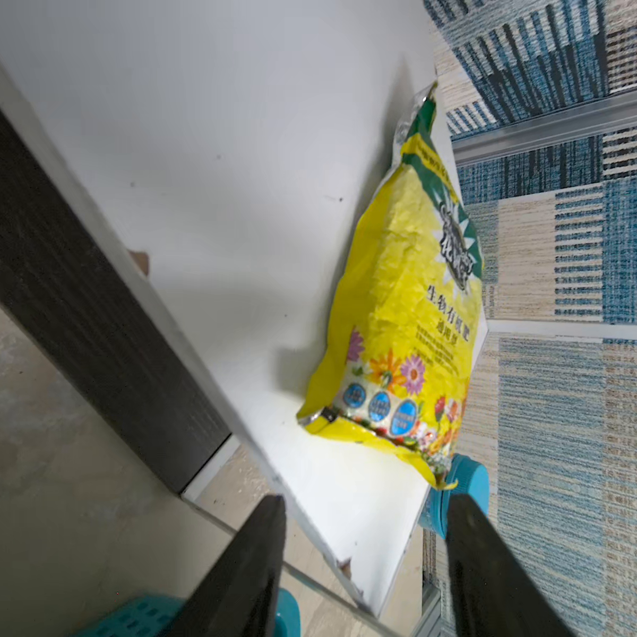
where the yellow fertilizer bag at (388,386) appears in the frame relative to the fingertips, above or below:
above
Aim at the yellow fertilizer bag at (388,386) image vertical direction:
up
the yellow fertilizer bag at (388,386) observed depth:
119 millimeters
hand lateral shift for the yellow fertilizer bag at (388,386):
right 6 millimeters
